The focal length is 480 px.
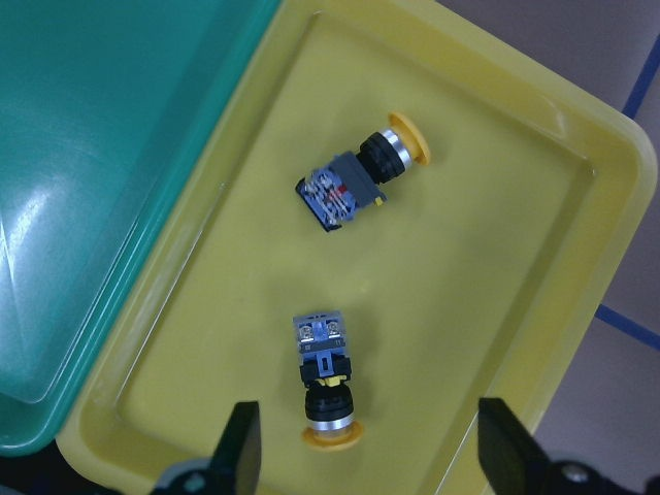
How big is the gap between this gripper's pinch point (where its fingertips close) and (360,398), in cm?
15.6

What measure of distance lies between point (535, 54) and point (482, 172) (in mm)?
83

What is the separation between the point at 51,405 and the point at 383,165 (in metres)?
0.226

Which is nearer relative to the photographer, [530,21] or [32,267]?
[32,267]

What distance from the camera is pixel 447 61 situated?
292 mm

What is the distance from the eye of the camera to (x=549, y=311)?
311 mm

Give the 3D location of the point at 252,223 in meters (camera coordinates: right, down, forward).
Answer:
(-0.049, -0.015, 0.295)

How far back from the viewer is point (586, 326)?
0.297 meters

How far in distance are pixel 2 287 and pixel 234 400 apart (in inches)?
5.96

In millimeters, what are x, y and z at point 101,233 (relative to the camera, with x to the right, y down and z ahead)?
(-135, -8, 282)

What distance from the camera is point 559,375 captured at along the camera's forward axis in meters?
0.298

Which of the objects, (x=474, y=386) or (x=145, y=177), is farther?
(x=474, y=386)

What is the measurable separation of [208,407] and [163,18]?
0.774ft

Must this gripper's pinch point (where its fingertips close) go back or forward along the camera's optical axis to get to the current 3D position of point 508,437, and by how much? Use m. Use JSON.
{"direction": "back", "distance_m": 0.036}

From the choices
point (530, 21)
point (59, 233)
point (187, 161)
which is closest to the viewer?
point (187, 161)

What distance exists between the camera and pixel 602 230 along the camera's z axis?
0.300m

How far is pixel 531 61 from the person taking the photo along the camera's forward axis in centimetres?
28.1

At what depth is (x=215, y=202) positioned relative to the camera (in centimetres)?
29.0

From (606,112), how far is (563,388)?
181 millimetres

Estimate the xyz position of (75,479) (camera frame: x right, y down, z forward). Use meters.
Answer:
(-0.153, 0.138, 0.284)

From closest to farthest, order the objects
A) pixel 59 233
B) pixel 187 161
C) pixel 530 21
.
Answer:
pixel 187 161, pixel 59 233, pixel 530 21

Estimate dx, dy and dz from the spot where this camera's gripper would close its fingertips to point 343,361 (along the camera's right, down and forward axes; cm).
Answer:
(-0.5, 0.7, 11.2)

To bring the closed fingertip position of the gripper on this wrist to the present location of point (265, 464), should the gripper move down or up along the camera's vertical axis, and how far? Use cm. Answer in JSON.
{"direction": "down", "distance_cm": 8.1}

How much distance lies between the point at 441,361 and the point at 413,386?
0.025m

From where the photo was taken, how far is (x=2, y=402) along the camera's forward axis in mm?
275

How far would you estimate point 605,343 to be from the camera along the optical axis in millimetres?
326

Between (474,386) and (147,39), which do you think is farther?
(474,386)
